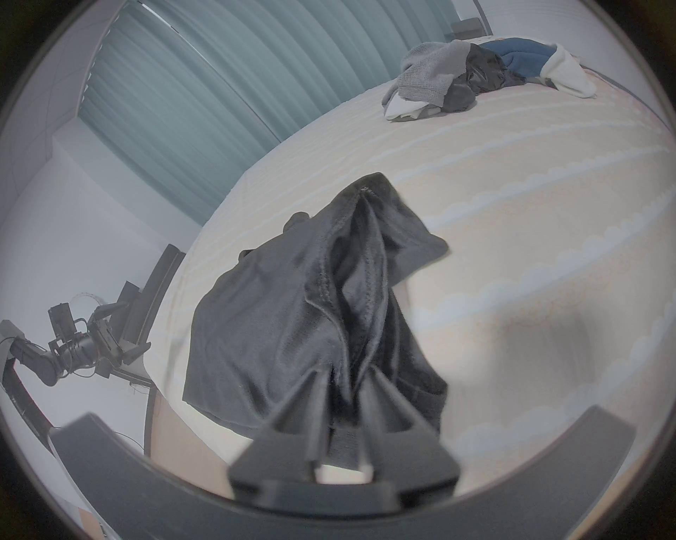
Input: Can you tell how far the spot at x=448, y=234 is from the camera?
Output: Looks like 12.5 cm.
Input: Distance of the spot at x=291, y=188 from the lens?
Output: Roughly 35.7 cm from the viewpoint.
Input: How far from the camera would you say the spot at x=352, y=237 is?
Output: 15.7 cm, roughly.
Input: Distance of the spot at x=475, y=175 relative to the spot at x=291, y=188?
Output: Approximately 32.9 cm.
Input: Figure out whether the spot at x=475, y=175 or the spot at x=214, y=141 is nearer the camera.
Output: That would be the spot at x=475, y=175.
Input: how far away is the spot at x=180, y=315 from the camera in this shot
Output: 38.5 cm or so.
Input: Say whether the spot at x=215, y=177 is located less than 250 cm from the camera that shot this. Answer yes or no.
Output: Yes.
